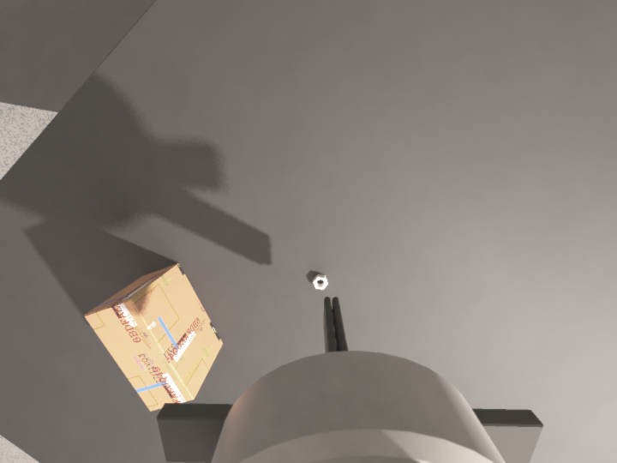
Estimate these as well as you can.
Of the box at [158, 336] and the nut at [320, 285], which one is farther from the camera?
The more distant is the nut.
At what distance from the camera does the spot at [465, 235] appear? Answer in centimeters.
About 18.3cm.
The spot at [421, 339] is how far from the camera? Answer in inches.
Its depth is about 8.2in.
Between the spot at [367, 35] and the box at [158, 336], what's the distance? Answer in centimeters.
My estimate is 22.3cm.
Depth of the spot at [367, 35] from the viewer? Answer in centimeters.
Maybe 15.1cm.
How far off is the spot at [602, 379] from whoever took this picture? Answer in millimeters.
The depth is 212mm.
